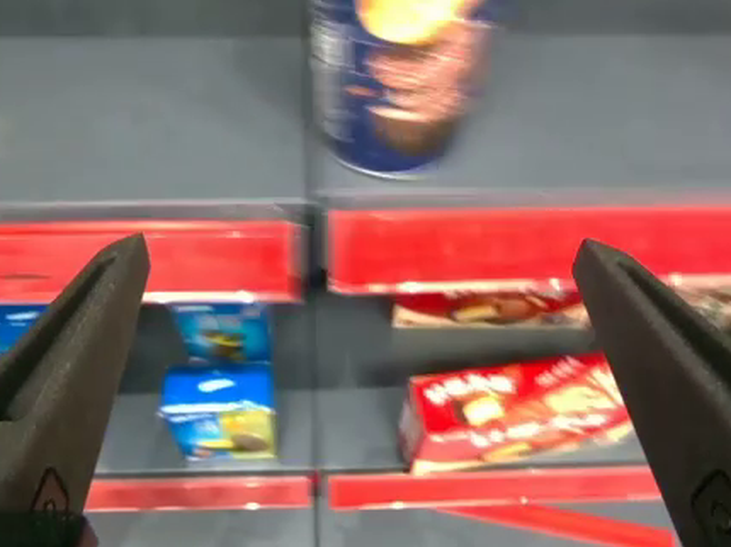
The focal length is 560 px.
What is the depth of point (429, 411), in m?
0.487
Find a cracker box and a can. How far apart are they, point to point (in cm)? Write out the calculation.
Cracker box: at (216, 410), depth ≈ 47.3 cm
Can: at (402, 17), depth ≈ 20.6 cm
Gap across the image ≈ 24.5 cm
Depth gap = 47.3 - 20.6 = 26.7 cm
Straight-line distance = sqrt(gap across the image^2 + depth gap^2) = sqrt(24.5^2 + 26.7^2) = 36.2 cm
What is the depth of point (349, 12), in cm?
21.2
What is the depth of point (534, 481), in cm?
55.1
